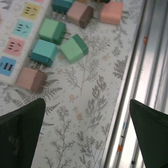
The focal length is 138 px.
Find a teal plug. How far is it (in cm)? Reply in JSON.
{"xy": [43, 52], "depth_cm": 27.0}
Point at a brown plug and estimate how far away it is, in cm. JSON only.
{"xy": [32, 79], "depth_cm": 26.0}
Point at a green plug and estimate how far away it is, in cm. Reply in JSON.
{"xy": [52, 31], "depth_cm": 27.8}
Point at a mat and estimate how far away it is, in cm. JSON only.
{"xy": [80, 115], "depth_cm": 27.0}
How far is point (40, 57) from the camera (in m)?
0.269
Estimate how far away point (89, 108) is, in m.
0.272
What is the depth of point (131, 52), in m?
0.290
